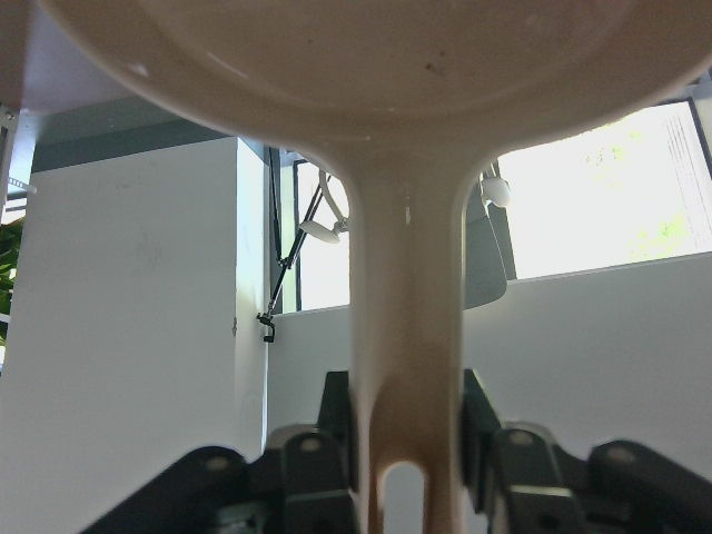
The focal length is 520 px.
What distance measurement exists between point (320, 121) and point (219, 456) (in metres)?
0.097

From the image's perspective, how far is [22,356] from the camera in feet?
6.058

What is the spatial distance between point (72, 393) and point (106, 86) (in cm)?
153.2

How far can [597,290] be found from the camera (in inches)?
63.88

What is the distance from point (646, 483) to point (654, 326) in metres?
1.678

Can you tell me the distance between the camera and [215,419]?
164.7 centimetres

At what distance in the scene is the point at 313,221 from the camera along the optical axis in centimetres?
149.1

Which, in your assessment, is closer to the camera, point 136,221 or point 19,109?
point 19,109

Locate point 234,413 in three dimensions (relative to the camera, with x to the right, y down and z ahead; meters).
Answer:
(-0.412, 0.465, 1.638)

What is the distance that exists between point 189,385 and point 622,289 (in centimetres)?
140.4

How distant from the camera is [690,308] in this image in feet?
5.066

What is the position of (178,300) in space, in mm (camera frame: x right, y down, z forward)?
(-635, 120, 1773)

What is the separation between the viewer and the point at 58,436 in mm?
1738

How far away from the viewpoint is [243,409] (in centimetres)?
170.2

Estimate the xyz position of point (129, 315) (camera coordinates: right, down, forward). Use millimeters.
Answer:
(-813, 171, 1796)

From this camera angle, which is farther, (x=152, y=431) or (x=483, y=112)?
(x=152, y=431)

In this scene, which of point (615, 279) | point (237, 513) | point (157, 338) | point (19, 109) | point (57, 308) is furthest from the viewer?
point (57, 308)

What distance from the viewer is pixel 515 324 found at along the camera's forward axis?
1.652 m

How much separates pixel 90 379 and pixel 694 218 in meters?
2.231

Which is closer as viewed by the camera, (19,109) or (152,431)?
(19,109)

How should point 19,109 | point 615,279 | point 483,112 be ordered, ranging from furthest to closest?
point 615,279 > point 19,109 > point 483,112

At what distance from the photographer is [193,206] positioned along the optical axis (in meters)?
1.861
